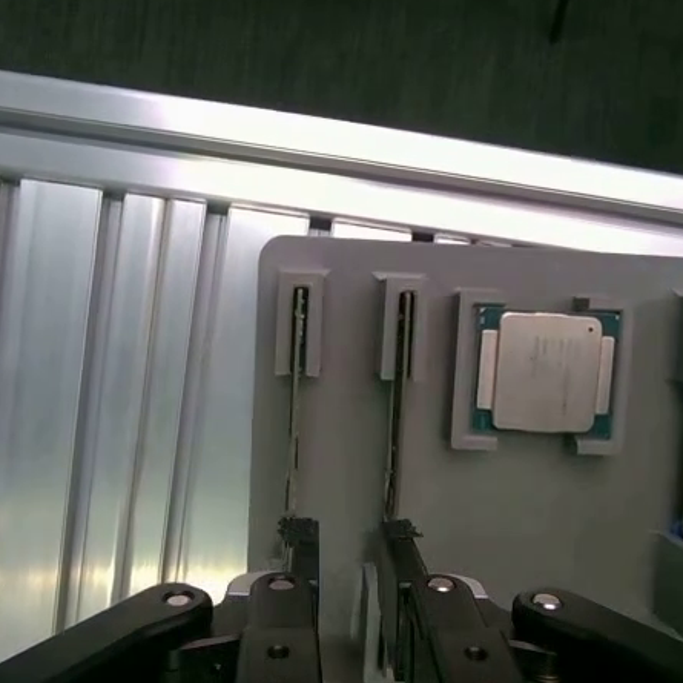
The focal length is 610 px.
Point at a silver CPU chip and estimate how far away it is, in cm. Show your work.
Pixel: (548, 353)
Endpoints: (543, 432), (551, 313)
Apparent size = sqrt((551 - 543)^2 + (432 - 313)^2) = 119 px
Actual size: about 4.3 cm
Distance = focal length * actual size / apparent size = 610 * 4.3 / 119 = 22.0 cm
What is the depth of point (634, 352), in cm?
23.1
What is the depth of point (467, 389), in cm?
21.9
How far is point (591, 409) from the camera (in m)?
0.218
